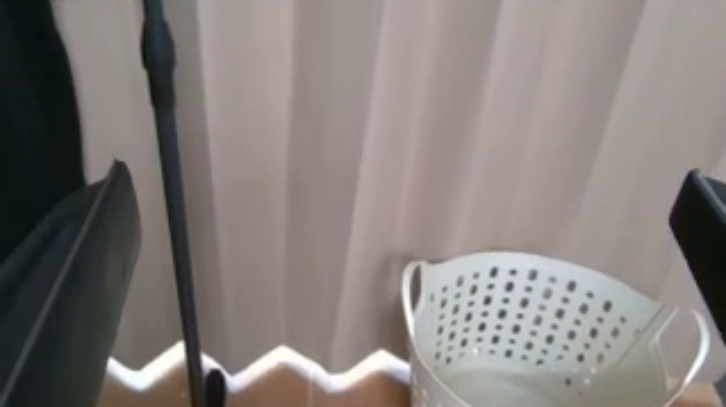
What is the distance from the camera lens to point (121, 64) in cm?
99.6

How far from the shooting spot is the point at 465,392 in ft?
4.422

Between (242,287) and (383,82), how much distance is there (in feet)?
1.532

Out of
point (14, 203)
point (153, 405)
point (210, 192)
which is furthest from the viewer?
point (153, 405)

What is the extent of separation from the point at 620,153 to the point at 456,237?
11.26 inches

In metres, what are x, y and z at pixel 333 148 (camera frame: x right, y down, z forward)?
(-0.046, -0.078, 1.059)

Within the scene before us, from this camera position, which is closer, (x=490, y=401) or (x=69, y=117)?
(x=69, y=117)

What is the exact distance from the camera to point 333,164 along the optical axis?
1.077m

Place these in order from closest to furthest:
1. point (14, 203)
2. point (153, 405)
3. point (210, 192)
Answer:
point (14, 203) < point (210, 192) < point (153, 405)

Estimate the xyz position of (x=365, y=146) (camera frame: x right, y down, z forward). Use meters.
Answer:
(0.000, -0.079, 1.027)

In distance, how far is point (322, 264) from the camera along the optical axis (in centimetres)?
121.8

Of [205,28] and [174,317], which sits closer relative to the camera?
[205,28]

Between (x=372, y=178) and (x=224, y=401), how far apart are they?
0.552 meters

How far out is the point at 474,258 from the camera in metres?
1.233

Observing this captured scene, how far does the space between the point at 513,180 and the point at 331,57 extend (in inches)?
14.13

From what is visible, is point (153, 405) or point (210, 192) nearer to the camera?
point (210, 192)

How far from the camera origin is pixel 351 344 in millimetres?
1342

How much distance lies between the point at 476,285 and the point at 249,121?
50.2cm

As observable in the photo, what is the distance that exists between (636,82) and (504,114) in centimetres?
18.1

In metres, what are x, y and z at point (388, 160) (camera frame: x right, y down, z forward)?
(0.033, -0.062, 1.074)

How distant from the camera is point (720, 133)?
1.055 metres

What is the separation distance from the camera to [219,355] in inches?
52.85

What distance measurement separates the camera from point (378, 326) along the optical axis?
135.1 centimetres
